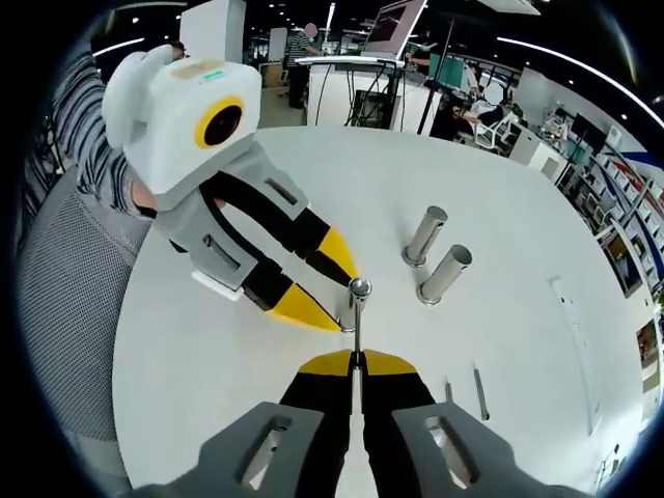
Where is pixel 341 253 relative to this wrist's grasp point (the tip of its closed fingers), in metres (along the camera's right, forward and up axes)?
(-0.007, 0.023, 0.062)

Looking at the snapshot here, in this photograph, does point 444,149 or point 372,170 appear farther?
point 444,149

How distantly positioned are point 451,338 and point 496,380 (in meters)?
0.069

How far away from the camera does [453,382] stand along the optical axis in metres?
0.147

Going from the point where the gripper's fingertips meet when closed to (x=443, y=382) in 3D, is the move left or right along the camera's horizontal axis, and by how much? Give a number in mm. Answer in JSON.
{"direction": "right", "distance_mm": 78}

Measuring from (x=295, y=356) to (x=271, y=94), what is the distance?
4666 mm

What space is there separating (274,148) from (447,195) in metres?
0.308

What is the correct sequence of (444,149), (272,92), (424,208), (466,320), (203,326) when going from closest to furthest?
(203,326)
(466,320)
(424,208)
(444,149)
(272,92)

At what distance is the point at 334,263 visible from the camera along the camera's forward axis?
0.145m

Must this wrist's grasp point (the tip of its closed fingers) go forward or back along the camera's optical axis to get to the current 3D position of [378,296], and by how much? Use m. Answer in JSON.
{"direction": "forward", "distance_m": 0.069}

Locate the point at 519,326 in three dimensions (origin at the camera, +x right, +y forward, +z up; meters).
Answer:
(0.199, 0.182, -0.083)

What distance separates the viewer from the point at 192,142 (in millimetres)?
66

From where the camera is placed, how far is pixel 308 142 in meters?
0.372

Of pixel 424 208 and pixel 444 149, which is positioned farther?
pixel 444 149

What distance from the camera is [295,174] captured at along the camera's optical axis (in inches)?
11.74

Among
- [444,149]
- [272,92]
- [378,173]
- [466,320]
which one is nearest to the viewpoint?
[466,320]

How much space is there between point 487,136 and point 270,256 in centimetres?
260.6

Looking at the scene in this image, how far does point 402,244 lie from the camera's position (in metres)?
0.237

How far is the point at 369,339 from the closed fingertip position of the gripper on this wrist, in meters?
0.046

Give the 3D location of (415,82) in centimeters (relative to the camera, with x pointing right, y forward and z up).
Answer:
(67.4, 155.7, 165.1)

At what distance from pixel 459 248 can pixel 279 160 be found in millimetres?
298

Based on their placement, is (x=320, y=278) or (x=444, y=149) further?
(x=444, y=149)

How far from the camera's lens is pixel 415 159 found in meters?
0.380

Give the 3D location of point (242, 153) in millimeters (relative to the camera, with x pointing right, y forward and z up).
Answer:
(-67, 119, 65)

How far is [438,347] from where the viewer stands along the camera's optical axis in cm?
16.7

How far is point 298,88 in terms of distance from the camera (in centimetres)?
253.5
